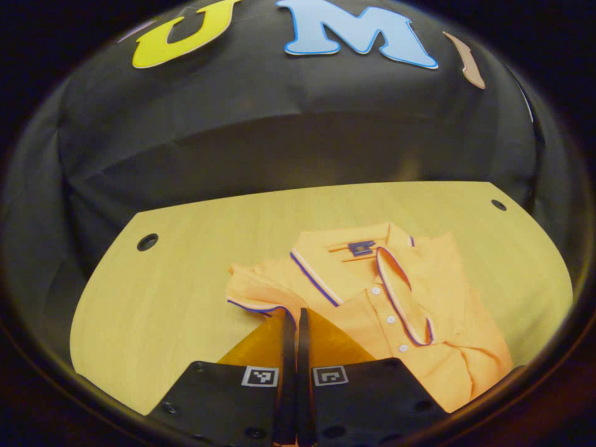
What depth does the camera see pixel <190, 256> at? 29.2 centimetres
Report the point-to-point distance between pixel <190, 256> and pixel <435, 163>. 62.8 centimetres
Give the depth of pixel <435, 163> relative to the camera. 43.0 centimetres
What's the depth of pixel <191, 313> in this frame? 20.5 centimetres
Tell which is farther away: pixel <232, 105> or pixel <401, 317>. Pixel <232, 105>
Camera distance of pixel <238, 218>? 37.1 centimetres
